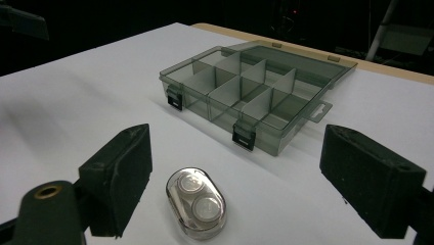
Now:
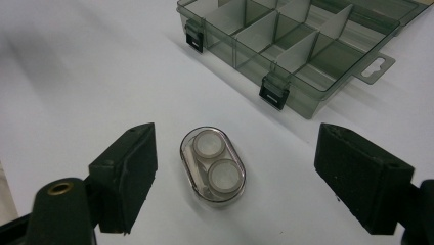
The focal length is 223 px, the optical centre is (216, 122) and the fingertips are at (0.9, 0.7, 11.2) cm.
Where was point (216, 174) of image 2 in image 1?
[199, 207]
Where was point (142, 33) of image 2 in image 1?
[129, 98]
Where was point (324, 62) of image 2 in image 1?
[282, 111]
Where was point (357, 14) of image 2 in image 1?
[301, 75]
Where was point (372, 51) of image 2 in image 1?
[313, 99]
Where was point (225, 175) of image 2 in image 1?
[207, 206]
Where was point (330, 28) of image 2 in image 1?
[281, 85]
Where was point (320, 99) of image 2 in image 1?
[281, 136]
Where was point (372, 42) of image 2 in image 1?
[316, 94]
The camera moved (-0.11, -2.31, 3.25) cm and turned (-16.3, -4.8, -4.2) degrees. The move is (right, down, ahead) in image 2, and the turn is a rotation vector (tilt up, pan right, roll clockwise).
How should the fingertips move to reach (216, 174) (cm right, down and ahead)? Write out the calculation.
In image 1: (199, 207)
Lens distortion: small
With the camera's turn undone = (199, 207) rotated by (16.3, 4.8, 4.2) degrees = (215, 139)
Parallax in y = 139 - 174 = -35 px
Pixels from centre = 139 - 122 = 17 px
Depth = (focal length * move down - pixels from centre * move ahead) / parallax = (223 * (-2.31) - 17 * 3.25) / (-35) = (-515.13 - 55.25) / (-35) = -570.38 / (-35) = 16.3 cm
Right of the camera = (x - centre x) * depth / focal length = (216 - 216) * 16.3 / 223 = 0.0 cm
Down from the camera = (y - centre y) * depth / focal length = (174 - 122) * 16.3 / 223 = 3.8 cm
From the fingertips = (right, down, depth) - fingertips = (0.0, 3.8, 16.3) - (0.9, 0.7, 11.2) = (-0.9, 3.1, 5.1) cm
Between the fingers? no
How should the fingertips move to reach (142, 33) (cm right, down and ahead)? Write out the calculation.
In image 1: (129, 98)
Lens distortion: small
With the camera's turn undone = (129, 98) rotated by (16.3, 4.8, 4.2) degrees = (149, 26)
Parallax in x = 149 - 142 = 7 px, too small to triangulate
Depth ~ 29.6 cm
Right of the camera = (x - centre x) * depth / focal length = (142 - 216) * 29.6 / 223 = -9.8 cm
Down from the camera = (y - centre y) * depth / focal length = (33 - 122) * 29.6 / 223 = -11.8 cm
From the fingertips = (right, down, depth) - fingertips = (-9.8, -11.8, 29.6) - (0.9, 0.7, 11.2) = (-10.7, -12.5, 18.4) cm
Between the fingers? no
